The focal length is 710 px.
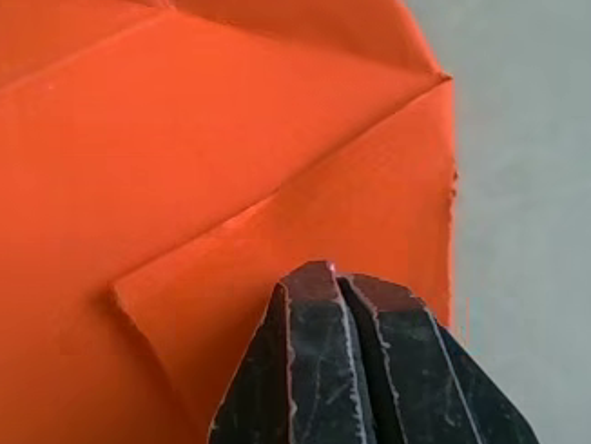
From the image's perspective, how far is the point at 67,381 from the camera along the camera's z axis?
0.098 m

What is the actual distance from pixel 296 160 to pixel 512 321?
0.142 ft

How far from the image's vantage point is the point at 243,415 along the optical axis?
0.220 ft

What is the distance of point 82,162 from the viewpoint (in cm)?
11.9

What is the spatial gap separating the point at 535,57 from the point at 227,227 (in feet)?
0.229

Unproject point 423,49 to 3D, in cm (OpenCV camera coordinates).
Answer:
(2.4, -3.3, 13.4)

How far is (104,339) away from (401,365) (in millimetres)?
50

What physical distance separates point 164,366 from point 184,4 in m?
0.073

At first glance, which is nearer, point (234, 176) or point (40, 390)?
point (40, 390)

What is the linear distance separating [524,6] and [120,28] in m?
0.081

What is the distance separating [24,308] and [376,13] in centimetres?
8.3

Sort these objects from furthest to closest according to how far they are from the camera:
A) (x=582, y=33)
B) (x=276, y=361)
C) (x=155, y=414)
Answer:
(x=582, y=33) → (x=155, y=414) → (x=276, y=361)

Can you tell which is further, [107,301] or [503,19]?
[503,19]

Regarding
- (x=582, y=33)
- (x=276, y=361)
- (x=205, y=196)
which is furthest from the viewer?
(x=582, y=33)

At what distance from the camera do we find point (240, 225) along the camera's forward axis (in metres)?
0.112

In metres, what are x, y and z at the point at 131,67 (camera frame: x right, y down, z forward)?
(-0.030, -0.028, 0.129)

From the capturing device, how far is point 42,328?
102 millimetres

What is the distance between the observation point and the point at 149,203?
11.5cm

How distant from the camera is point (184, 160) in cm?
12.0

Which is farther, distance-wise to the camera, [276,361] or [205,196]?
[205,196]

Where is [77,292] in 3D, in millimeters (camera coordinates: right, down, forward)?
(-32, 10, 105)

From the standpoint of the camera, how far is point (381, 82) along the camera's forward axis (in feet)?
0.427

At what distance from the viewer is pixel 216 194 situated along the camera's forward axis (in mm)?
116
